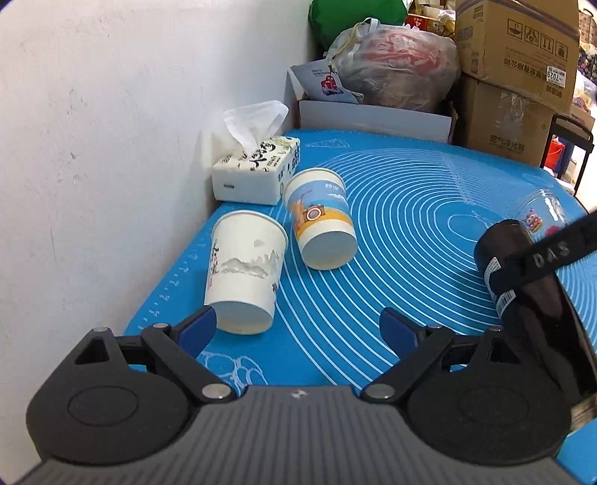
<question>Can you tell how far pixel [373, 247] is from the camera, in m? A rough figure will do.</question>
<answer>Approximately 0.28 meters</answer>
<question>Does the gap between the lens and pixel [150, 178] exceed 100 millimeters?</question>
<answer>Yes</answer>
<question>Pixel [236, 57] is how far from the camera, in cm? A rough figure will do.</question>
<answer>Approximately 34 centimeters</answer>
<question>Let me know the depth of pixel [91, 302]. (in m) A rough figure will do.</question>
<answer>Approximately 0.19 meters</answer>
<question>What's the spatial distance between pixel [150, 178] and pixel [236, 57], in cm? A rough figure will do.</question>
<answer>Approximately 24 centimeters</answer>
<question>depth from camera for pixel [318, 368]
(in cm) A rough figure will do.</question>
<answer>Approximately 18 centimeters</answer>
